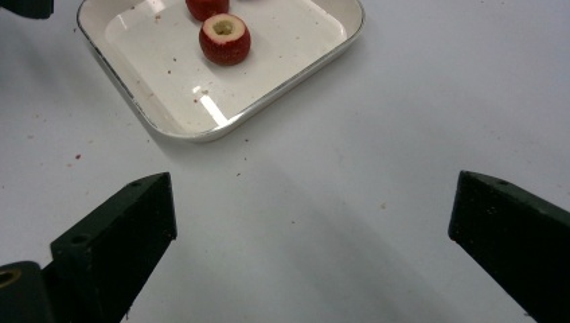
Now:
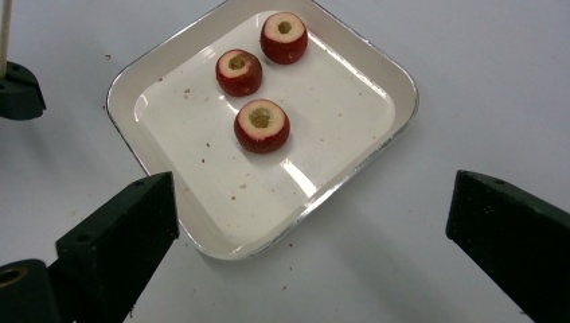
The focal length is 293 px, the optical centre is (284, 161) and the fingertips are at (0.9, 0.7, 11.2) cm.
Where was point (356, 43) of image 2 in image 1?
out of view
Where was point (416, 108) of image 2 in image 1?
[362, 23]
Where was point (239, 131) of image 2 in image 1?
[203, 37]
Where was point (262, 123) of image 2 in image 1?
[224, 33]
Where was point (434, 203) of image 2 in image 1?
[377, 107]
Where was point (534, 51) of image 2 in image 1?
out of view
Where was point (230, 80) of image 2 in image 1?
[198, 1]
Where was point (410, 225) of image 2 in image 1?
[355, 124]
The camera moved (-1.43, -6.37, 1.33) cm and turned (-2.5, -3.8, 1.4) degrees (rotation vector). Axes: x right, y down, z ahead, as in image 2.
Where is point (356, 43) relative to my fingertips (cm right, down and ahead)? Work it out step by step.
Match in image 1: out of view, so can't triangulate
Depth: about 18.1 cm
Right of the camera = (x - centre x) * depth / focal length = (356 - 284) * 18.1 / 293 = 4.4 cm
Down from the camera = (y - centre y) * depth / focal length = (43 - 161) * 18.1 / 293 = -7.3 cm
From the fingertips = (right, down, depth) - fingertips = (4.4, -7.3, 18.1) - (0.9, 0.7, 11.2) = (3.5, -8.0, 6.9) cm
Between the fingers? no
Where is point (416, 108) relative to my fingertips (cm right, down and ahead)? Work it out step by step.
Match in image 1: (362, 23)
Lens distortion: small
With the camera's turn undone = (362, 23) rotated by (2.5, 3.8, -1.4) degrees = (381, 2)
Parallax in y = 2 - 108 = -106 px
Pixels from centre = 2 - 161 = -159 px
Depth = (focal length * move down - pixels from centre * move ahead) / parallax = (293 * (-6.37) - (-159) * 1.33) / (-106) = (-1866.41 - (-211.47)) / (-106) = -1654.94 / (-106) = 15.6 cm
Right of the camera = (x - centre x) * depth / focal length = (416 - 284) * 15.6 / 293 = 7.0 cm
Down from the camera = (y - centre y) * depth / focal length = (108 - 161) * 15.6 / 293 = -2.8 cm
From the fingertips = (right, down, depth) - fingertips = (7.0, -2.8, 15.6) - (0.9, 0.7, 11.2) = (6.1, -3.5, 4.4) cm
Between the fingers? no
